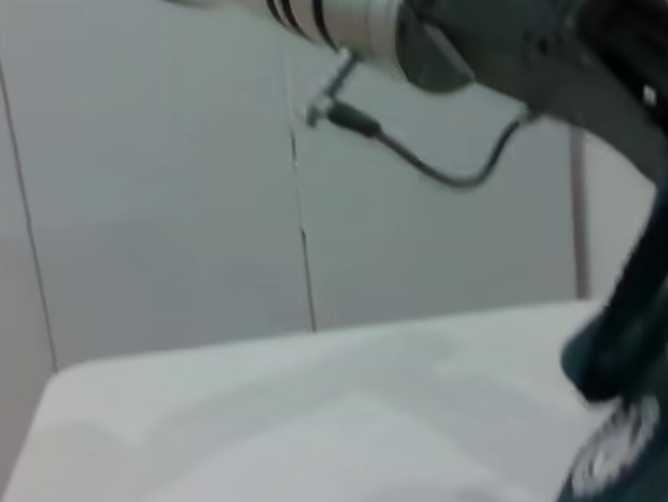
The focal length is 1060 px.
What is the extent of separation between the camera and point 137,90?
1391 mm

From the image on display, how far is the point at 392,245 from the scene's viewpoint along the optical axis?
57.37 inches

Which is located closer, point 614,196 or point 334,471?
point 334,471

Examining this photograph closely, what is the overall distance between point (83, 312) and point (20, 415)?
0.189 meters

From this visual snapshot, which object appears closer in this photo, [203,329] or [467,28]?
[467,28]

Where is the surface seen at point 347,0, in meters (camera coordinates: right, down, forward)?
(0.005, -0.092, 0.386)

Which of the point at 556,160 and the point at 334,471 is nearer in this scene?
the point at 334,471

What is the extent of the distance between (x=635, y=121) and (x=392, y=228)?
3.743 feet

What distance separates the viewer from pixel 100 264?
1.470 metres

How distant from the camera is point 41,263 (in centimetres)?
146.8

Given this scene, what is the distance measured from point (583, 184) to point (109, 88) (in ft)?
2.113

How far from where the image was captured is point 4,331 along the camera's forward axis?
4.919 feet

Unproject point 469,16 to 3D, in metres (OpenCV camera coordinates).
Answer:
(0.045, -0.078, 0.348)

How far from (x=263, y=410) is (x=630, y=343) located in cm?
35.1

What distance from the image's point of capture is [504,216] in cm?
143.1

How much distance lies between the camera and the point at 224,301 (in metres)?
1.491

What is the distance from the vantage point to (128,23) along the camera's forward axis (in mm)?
1363
